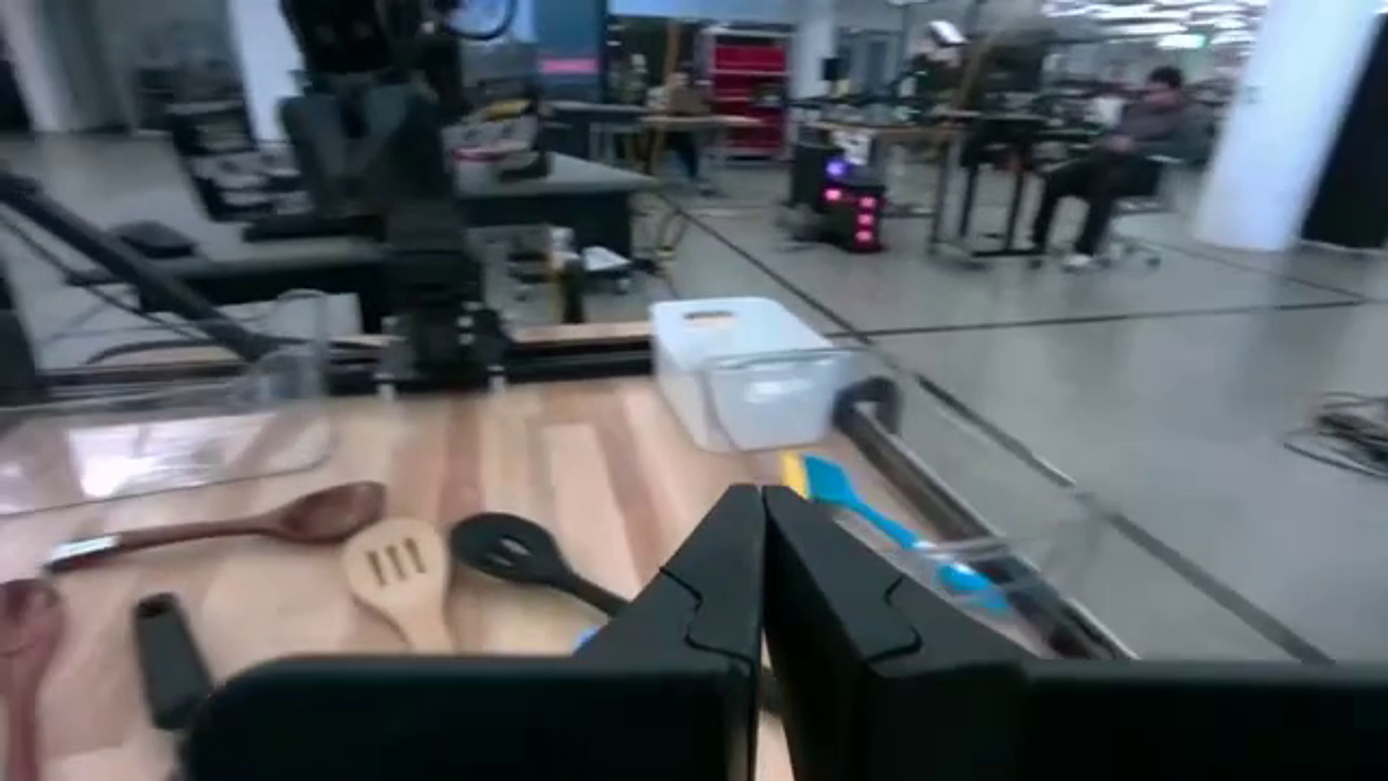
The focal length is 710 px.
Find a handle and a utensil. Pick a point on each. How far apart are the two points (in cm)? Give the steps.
Handle: pixel (79, 554), depth ≈ 44.6 cm
Utensil: pixel (393, 554), depth ≈ 46.8 cm
Offset across the image ≈ 19.2 cm
Depth offset = 46.8 - 44.6 = 2.2 cm
Distance = √(offset across the image² + depth offset²) = √(19.2² + 2.2²) = 19.3 cm
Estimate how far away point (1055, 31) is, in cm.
433.1
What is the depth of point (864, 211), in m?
4.846
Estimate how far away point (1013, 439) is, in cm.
261.1
